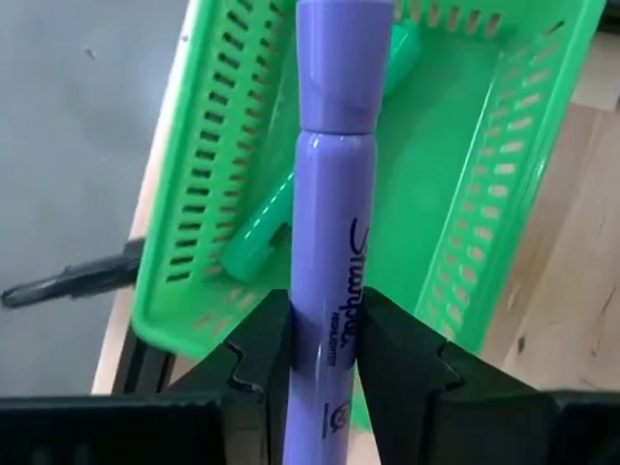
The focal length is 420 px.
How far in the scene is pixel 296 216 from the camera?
8.5 cm

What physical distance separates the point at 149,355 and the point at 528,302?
0.178 m

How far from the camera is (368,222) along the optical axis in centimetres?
8.5

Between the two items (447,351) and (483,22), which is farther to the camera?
(483,22)

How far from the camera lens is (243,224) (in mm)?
188

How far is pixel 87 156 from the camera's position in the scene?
1.194 meters

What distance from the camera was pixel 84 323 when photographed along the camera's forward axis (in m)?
1.246

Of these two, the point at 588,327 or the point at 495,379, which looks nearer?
the point at 495,379

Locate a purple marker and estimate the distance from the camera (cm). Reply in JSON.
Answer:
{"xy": [336, 194], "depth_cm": 7.9}

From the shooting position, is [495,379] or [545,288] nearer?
[495,379]

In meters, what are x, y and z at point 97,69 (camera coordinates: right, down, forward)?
(-0.613, -0.471, 1.162)

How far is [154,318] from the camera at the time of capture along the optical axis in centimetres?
15.6

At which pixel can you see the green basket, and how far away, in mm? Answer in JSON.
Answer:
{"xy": [472, 206], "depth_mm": 159}

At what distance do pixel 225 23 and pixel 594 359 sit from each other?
20.0cm

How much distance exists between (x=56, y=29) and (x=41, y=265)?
719 mm

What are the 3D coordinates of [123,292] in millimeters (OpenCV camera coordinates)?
(-97, 31, 211)

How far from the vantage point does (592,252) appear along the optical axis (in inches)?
7.06

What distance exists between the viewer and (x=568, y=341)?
0.184m

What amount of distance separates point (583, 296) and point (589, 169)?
0.053m
